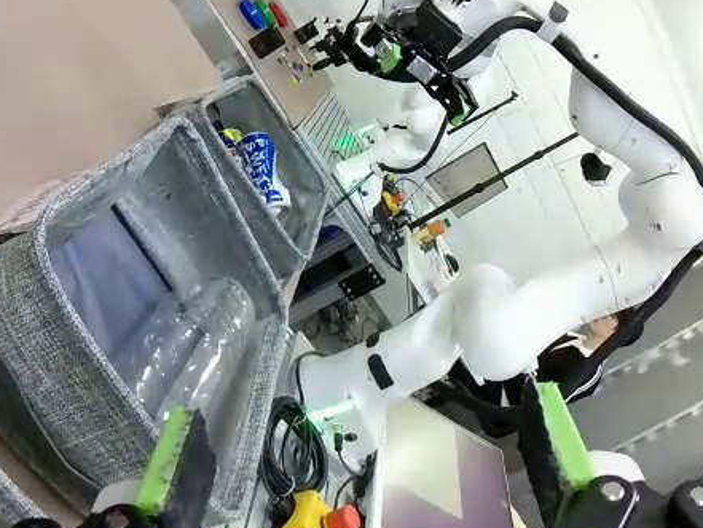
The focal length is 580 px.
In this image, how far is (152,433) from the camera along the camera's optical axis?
28.5 cm

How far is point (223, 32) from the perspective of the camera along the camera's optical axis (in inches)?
67.79

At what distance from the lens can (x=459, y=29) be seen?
2.177 feet

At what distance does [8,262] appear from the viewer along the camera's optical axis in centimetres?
25.7

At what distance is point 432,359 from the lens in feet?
2.929

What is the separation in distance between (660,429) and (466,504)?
2.483 m

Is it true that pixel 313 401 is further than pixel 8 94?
Yes

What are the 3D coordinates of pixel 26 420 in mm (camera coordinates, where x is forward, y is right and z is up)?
(282, -183, -89)

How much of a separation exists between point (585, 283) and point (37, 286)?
759mm

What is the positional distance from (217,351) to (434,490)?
693mm

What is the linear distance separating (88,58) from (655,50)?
3400 mm

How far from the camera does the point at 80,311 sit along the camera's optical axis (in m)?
0.410

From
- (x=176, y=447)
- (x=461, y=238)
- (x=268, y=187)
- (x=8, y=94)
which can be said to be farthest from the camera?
(x=461, y=238)

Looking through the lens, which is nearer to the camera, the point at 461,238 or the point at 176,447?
the point at 176,447

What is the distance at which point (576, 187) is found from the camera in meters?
3.408

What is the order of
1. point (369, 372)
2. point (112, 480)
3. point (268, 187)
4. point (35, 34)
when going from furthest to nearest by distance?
point (369, 372), point (268, 187), point (35, 34), point (112, 480)

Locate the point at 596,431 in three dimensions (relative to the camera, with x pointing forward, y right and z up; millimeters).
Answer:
(3225, 1506, -1027)

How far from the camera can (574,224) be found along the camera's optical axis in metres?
3.526

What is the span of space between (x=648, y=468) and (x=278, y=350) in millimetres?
3063

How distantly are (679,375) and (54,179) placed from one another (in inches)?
141.08

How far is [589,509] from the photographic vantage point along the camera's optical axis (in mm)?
86

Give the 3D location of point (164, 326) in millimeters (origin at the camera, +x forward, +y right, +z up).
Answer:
(496, -166, -56)

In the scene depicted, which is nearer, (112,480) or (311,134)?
(112,480)
